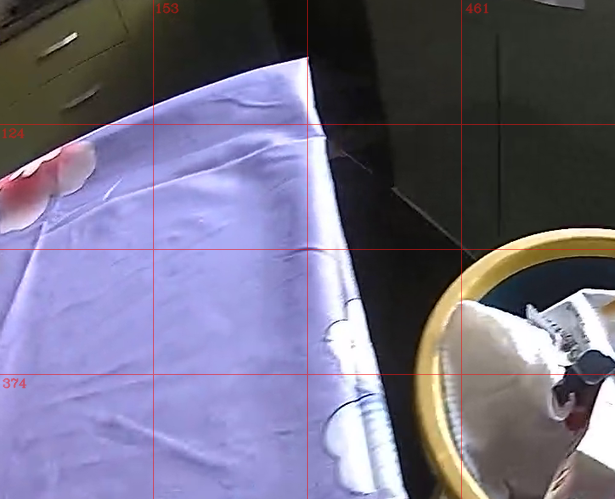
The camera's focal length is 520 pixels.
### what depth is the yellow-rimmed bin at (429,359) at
26.7 cm

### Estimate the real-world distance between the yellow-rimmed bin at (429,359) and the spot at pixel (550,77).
56.7 cm

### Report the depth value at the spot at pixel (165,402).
23.5 cm

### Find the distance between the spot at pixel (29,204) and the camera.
43.1 cm

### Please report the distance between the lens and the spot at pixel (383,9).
96.7 cm

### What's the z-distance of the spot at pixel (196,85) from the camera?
185.3 cm

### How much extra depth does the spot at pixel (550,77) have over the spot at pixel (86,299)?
34.7 cm

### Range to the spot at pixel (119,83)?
172.0 cm

